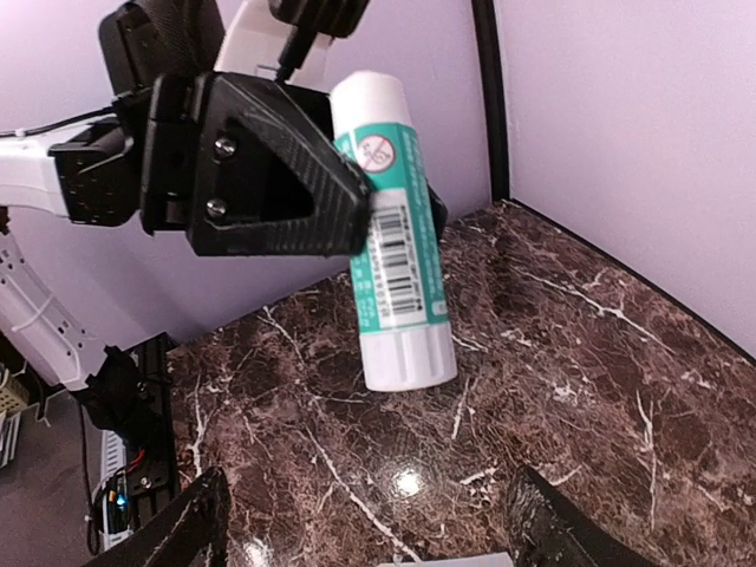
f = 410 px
Q1. Determine if the end effector, advanced 50 mm along its pointing direction, would still be short of the glue stick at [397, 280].
a) No b) Yes
A1. a)

Q2. As viewed from the wrist camera, by how much is the glue stick above or below the gripper's line?
a) 48 mm up b) 48 mm down
A2. a)

Q3. Sideways adjustment for the glue stick? Roughly is fine.
A3. 7 mm to the right

